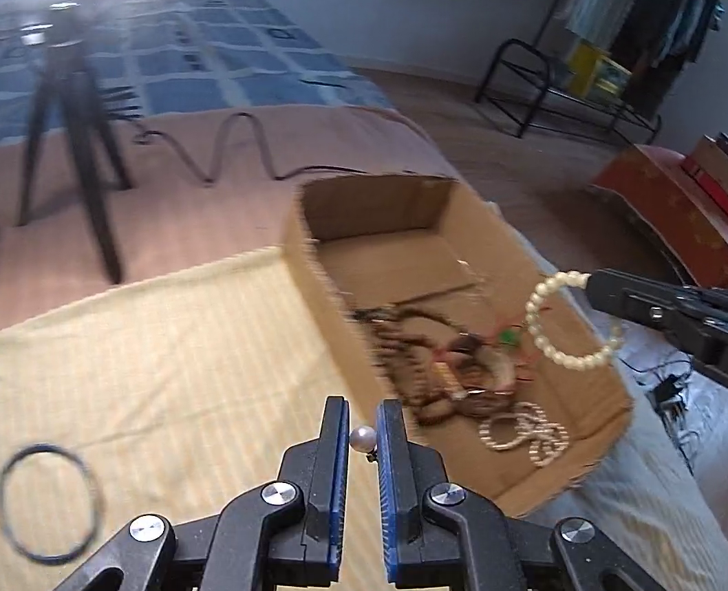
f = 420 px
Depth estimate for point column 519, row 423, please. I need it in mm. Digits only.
284
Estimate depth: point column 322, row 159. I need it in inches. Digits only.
17.9
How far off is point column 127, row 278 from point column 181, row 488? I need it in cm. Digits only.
16.4
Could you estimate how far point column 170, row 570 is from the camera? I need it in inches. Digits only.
2.4
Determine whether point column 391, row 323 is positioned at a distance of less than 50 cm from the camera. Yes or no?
yes
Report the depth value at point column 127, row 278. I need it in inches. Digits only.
11.2
